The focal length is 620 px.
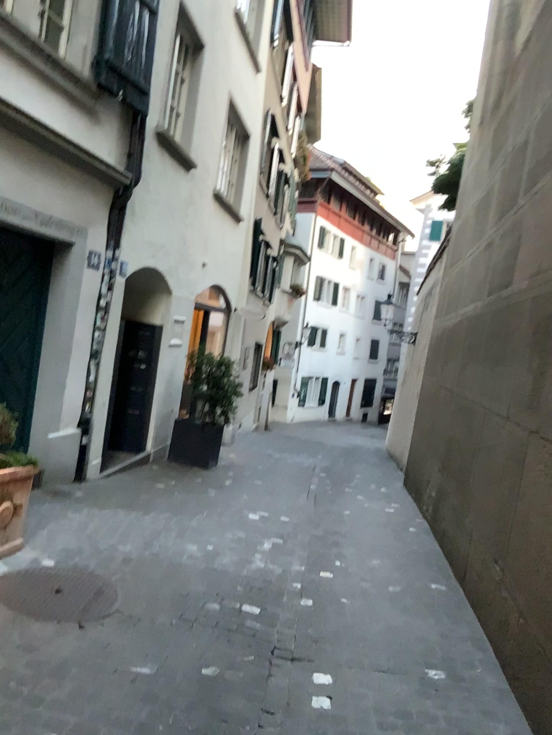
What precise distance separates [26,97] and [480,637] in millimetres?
4646

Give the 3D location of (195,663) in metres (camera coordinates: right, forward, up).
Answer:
(-0.37, 2.89, -1.43)

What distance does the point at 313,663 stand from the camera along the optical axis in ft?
10.2

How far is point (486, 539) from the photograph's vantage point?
4.07m

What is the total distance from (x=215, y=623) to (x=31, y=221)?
3254 millimetres

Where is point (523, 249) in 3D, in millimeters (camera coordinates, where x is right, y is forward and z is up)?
(1841, 4574, 814)

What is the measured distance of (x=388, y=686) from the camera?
9.70ft

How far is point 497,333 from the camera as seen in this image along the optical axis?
4910mm

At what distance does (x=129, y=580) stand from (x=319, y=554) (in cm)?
175

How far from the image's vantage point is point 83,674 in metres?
2.61

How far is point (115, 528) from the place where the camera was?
472 cm

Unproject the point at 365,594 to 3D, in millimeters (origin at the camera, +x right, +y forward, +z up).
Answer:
(612, 4188, -1597)

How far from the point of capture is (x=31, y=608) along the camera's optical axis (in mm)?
3141

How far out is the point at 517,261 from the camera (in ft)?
15.4

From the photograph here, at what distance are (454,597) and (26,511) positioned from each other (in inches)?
128

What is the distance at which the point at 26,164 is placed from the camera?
466 cm
